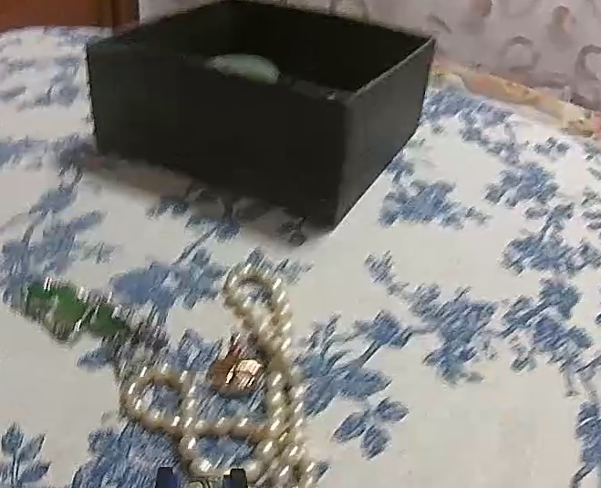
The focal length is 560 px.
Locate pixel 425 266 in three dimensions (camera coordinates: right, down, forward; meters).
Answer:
(0.049, 0.008, 0.215)

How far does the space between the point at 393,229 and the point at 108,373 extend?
0.426 feet

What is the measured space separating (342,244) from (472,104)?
0.676 ft

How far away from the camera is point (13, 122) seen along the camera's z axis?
0.294m

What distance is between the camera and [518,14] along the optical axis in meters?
1.838

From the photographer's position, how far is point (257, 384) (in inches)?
6.29

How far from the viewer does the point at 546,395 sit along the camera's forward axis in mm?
170

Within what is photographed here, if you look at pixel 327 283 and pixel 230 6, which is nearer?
pixel 327 283

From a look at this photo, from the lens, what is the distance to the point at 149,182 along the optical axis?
244mm

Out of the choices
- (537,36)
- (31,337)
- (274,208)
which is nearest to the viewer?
(31,337)

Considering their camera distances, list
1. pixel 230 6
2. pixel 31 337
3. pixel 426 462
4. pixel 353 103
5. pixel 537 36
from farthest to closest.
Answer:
pixel 537 36 > pixel 230 6 > pixel 353 103 > pixel 31 337 > pixel 426 462

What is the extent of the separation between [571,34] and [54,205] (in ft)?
6.806

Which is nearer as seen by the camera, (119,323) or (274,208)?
(119,323)

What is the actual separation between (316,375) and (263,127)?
3.92 inches

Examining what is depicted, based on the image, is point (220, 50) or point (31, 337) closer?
point (31, 337)

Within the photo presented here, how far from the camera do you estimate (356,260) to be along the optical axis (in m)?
0.213

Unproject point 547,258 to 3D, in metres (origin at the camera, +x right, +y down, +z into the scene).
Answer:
(0.110, 0.002, 0.233)

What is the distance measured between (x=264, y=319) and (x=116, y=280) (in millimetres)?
55

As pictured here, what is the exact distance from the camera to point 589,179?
0.308 m

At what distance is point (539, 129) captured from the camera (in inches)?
13.94

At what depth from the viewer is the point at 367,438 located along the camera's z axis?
149 mm

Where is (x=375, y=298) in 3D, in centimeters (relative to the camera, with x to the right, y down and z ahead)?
(2.6, 1.9, 19.7)

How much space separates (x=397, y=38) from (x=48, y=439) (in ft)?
0.852
